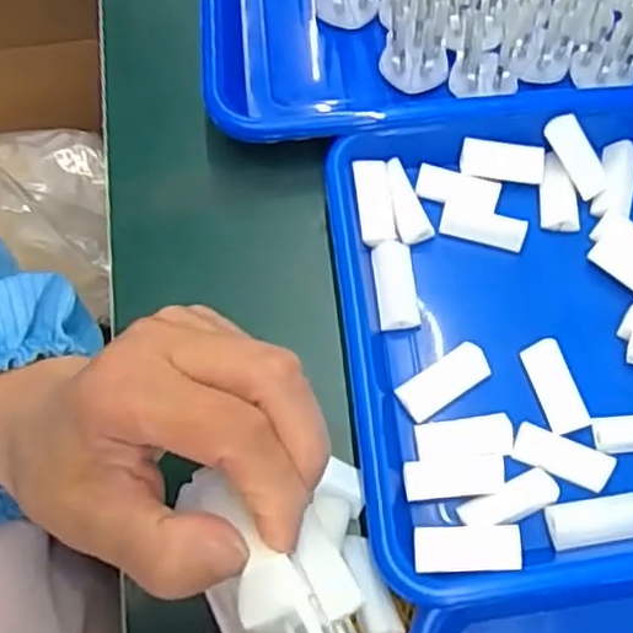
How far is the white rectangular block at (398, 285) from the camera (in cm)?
40.4
